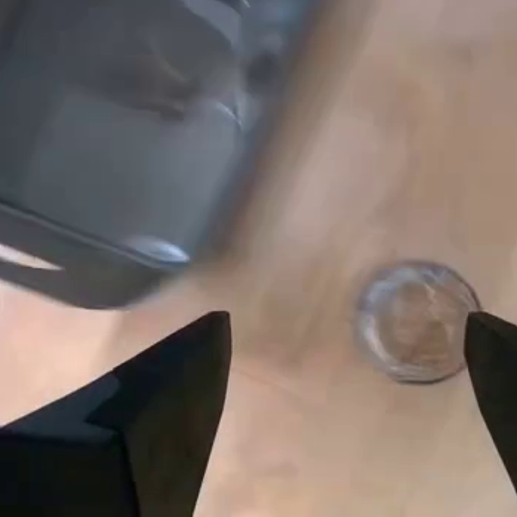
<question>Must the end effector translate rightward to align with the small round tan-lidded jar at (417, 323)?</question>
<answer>Yes</answer>
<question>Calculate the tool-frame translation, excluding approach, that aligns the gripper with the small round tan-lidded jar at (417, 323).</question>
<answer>The gripper should go 1.4 in right and 1.6 in down.</answer>
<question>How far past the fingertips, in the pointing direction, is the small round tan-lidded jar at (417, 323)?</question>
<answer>It's 3.3 in.</answer>
